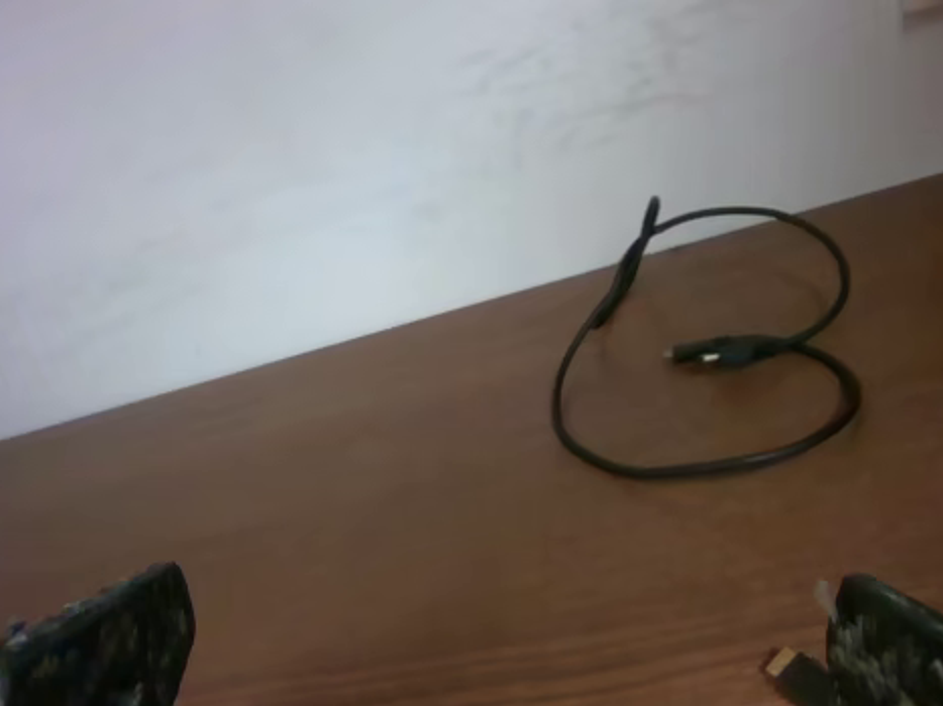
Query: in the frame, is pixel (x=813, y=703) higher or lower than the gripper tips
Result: Lower.
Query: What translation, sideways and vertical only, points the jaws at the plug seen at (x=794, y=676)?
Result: 0.103 metres to the right, 0.136 metres down.
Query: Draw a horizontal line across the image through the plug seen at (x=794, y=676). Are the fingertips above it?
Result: Yes.
